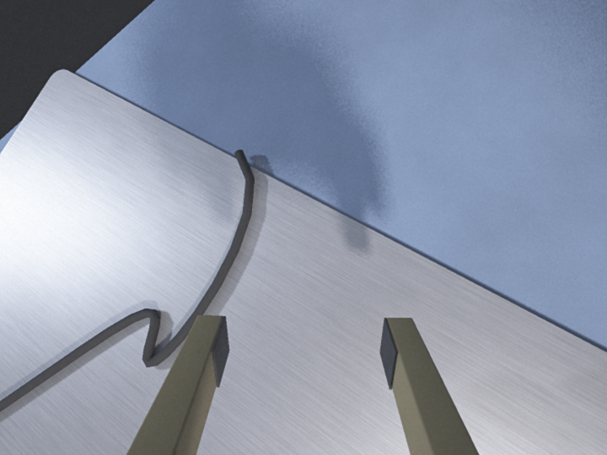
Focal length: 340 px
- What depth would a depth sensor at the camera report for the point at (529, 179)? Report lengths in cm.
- 15.4 cm
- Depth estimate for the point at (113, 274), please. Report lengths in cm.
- 18.7 cm
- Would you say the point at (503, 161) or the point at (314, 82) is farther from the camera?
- The point at (314, 82)
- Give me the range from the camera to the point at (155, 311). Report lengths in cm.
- 17.4 cm
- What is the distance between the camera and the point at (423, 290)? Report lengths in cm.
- 15.2 cm
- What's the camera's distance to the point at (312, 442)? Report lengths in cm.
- 15.0 cm
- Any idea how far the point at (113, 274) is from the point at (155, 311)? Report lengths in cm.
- 3.6 cm
